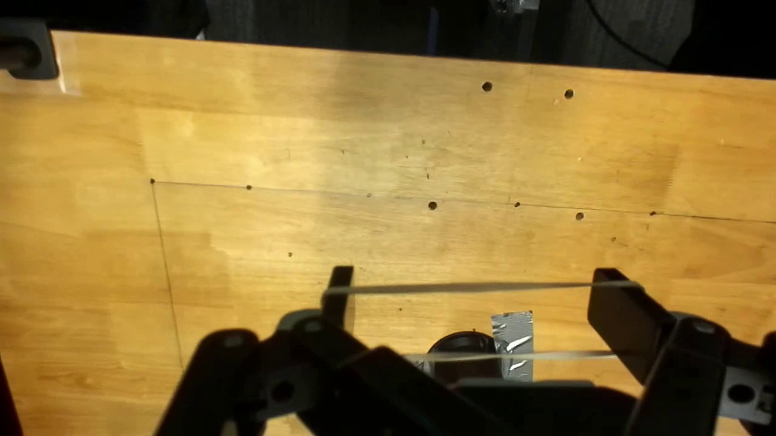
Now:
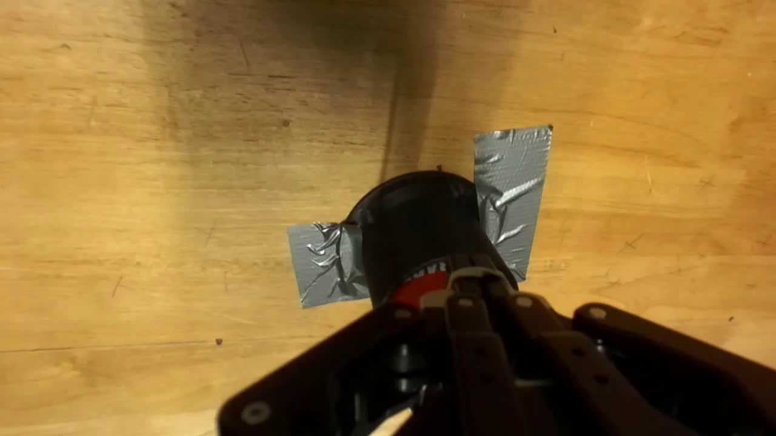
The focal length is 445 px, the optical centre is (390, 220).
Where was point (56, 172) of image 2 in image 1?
hidden
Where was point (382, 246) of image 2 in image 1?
[443, 370]
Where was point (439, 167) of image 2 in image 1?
[473, 329]
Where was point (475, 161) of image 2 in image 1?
[492, 327]
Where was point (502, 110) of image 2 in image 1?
[503, 304]
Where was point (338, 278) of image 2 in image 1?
hidden
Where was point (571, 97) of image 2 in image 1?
[540, 298]
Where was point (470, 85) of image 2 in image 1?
[486, 293]
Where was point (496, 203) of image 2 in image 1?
[507, 348]
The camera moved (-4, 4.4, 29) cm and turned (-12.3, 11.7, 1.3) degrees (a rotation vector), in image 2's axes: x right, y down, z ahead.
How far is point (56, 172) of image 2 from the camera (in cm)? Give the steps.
In image 1: hidden, so can't triangulate
Depth by eye ~ 22.6 cm
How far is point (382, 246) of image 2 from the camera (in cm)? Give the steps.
In image 1: (443, 370)
Lens distortion: small
With the camera's turn undone = (443, 370) rotated by (12.3, -11.7, -1.3) degrees = (353, 269)
Parallax in x = 353 - 382 = -29 px
Pixels from centre = 353 - 390 = -37 px
Depth = (focal length * move right - pixels from centre * move ahead) / parallax = (445 * (-4) - (-37) * 29) / (-29) = (-1780 - (-1073)) / (-29) = -707 / (-29) = 24.4 cm
